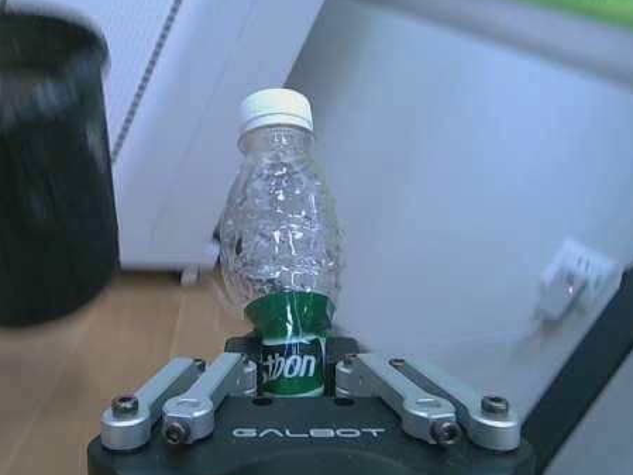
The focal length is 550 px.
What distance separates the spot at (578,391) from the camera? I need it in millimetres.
675 millimetres
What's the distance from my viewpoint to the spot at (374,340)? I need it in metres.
1.13 metres
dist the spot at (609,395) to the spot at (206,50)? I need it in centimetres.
83 centimetres
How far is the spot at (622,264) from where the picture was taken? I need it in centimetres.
91 centimetres
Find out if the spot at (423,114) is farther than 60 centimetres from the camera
yes
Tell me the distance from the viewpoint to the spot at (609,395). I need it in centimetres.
91 centimetres
